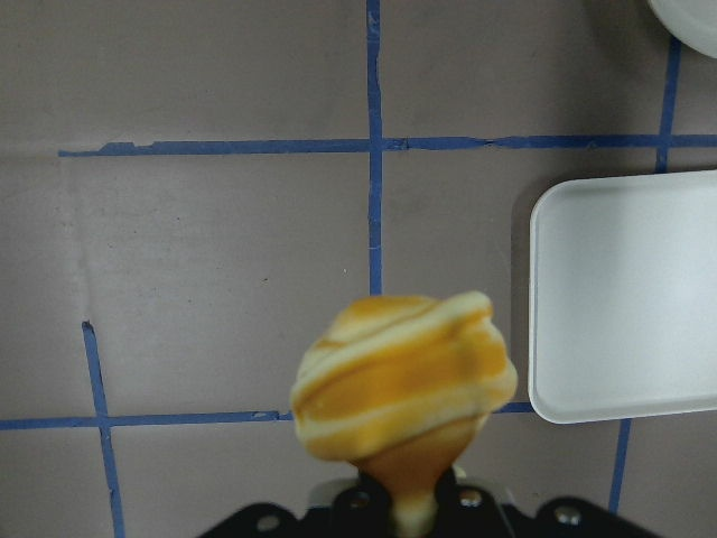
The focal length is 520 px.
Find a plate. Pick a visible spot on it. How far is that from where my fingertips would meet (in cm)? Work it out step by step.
Where the fingertips would meet: pixel (399, 456), depth ≈ 16.0 cm
Plate: pixel (623, 344), depth ≈ 46.8 cm
Ahead = object depth - fingertip depth = 46.8 - 16.0 = 30.8 cm
Right of the fingertips ≈ 22.4 cm
Down from the fingertips ≈ 1.0 cm
Straight-line distance = sqrt(ahead^2 + right^2 + down^2) = sqrt(30.8^2 + 22.4^2 + 1.0^2) = 38.1 cm
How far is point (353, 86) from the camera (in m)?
0.405
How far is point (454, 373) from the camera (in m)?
0.123
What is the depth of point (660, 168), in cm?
43.2
